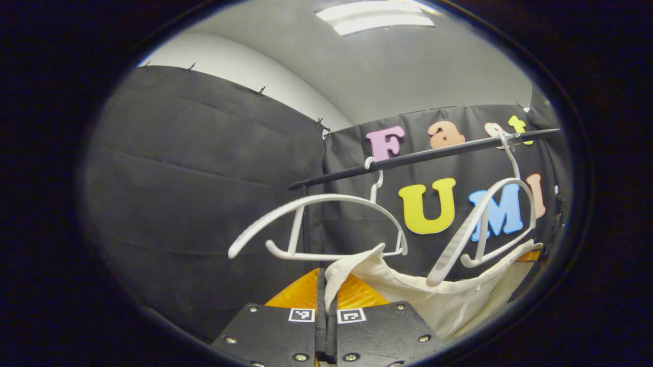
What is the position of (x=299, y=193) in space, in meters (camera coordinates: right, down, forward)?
(-0.149, 0.050, 0.916)

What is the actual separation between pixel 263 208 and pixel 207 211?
26.9cm

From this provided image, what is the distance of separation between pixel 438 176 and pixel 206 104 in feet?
4.128

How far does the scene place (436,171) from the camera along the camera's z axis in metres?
0.720

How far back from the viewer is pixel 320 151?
1163 millimetres

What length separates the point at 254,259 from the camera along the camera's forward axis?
629 millimetres

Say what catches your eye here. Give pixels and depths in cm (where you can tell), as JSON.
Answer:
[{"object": "cream-coloured garment", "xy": [433, 295]}, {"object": "thin upright post", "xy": [307, 250]}, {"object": "black rail", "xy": [423, 158], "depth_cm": 21.9}]

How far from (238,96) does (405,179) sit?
1.084 m

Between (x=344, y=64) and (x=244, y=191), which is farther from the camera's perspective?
(x=344, y=64)

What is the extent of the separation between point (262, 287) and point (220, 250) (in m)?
0.302

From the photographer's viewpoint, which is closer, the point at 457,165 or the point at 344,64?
the point at 457,165

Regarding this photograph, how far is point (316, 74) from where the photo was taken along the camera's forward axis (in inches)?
58.46

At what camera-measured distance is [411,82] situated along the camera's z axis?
4.592 feet

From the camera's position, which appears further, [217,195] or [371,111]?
[371,111]

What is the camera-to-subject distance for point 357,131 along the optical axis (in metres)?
1.101

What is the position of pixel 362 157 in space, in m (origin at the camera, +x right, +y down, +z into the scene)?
(0.238, -0.208, 1.011)

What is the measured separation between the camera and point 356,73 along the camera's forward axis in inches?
56.63

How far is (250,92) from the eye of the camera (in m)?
0.769
